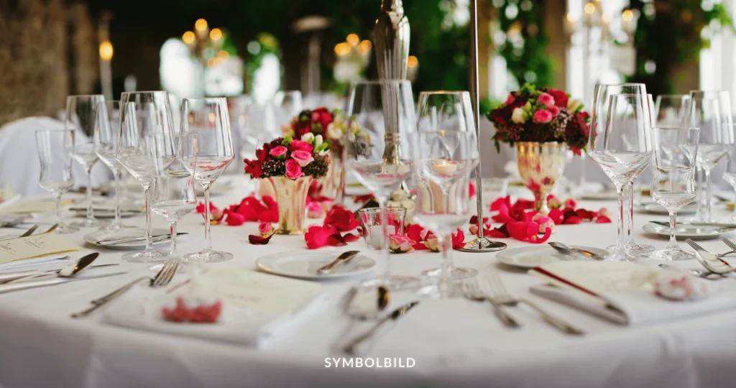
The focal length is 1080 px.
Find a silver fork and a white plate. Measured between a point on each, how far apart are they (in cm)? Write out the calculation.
Silver fork: at (153, 284), depth ≈ 126.2 cm
White plate: at (313, 264), depth ≈ 134.4 cm
Offset in the image plane ≈ 18.3 cm
Depth offset = 134.4 − 126.2 = 8.2 cm
Total distance = √(offset in the image plane² + depth offset²) = √(18.3² + 8.2²) = 20.1 cm
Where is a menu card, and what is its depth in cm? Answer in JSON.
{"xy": [255, 289], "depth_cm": 119.3}
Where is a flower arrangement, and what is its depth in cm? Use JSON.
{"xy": [541, 118], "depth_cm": 173.8}
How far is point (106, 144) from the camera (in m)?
1.759
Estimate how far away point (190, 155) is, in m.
1.425
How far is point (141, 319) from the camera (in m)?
1.120
